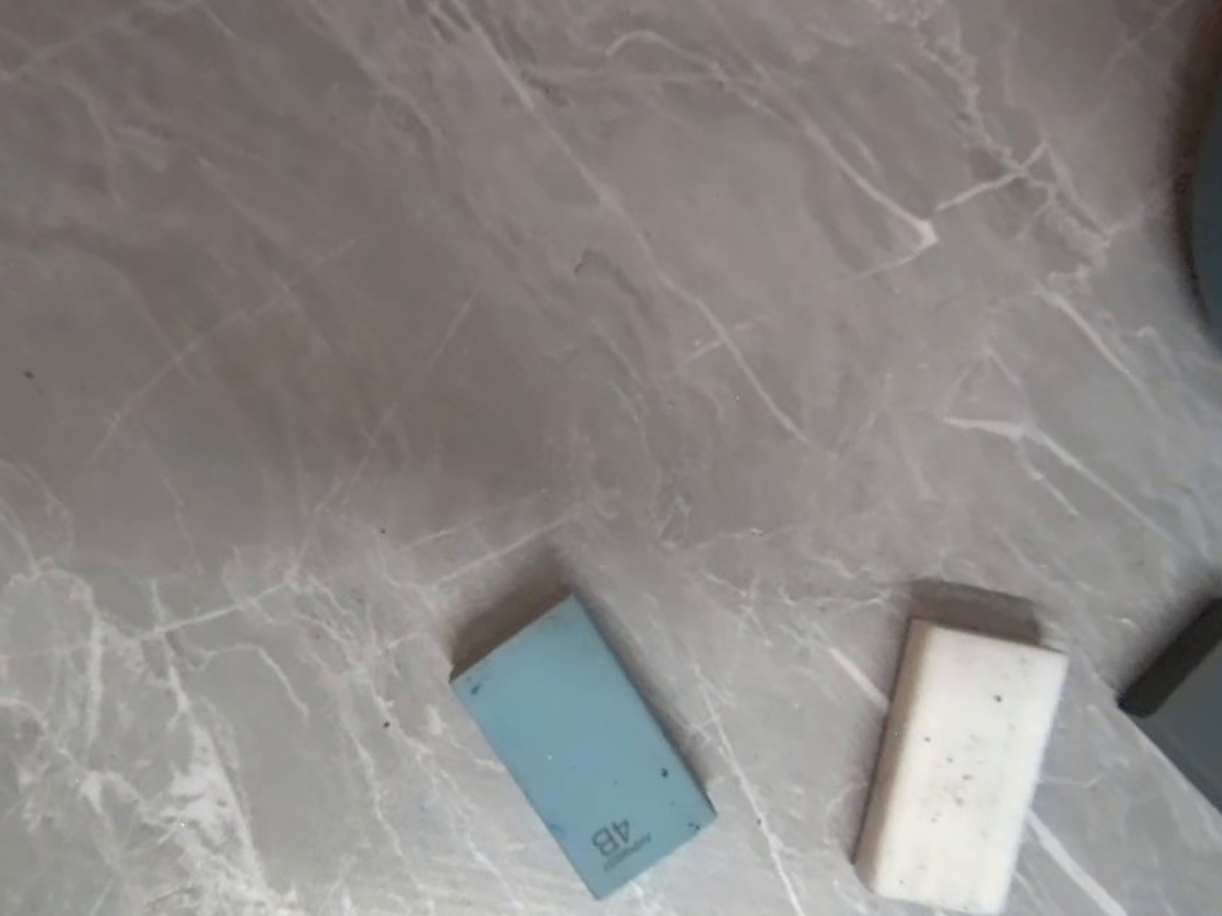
- Would you say the white block eraser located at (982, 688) is wider than 60 millimetres? Reply YES or NO.
- NO.
- Identify the direction, left or right, in which the white block eraser must move to be horizontally centred in the picture.
- Left.
